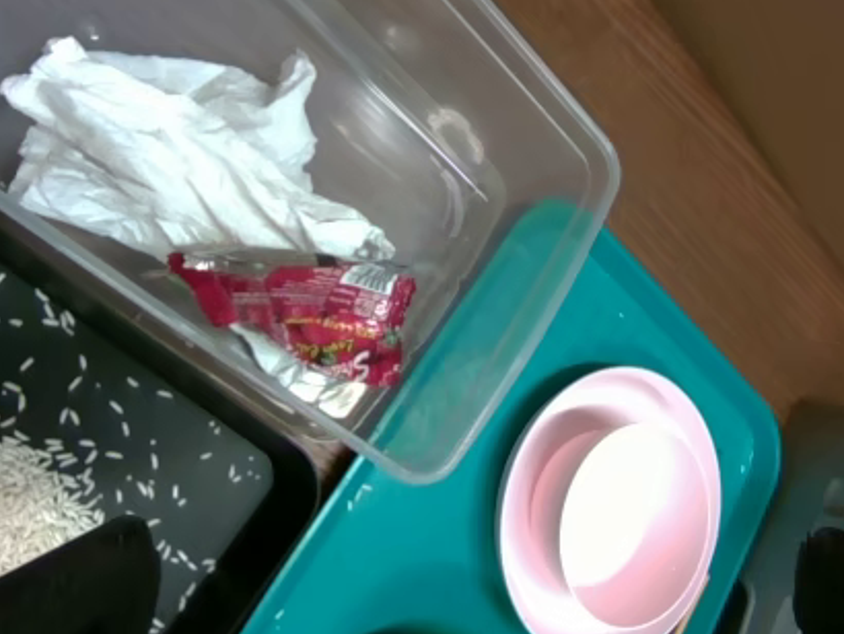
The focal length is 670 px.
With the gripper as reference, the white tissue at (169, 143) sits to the left.
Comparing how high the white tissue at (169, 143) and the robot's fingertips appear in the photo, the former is higher.
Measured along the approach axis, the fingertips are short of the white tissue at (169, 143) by 20 cm.
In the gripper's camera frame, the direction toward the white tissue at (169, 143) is up.
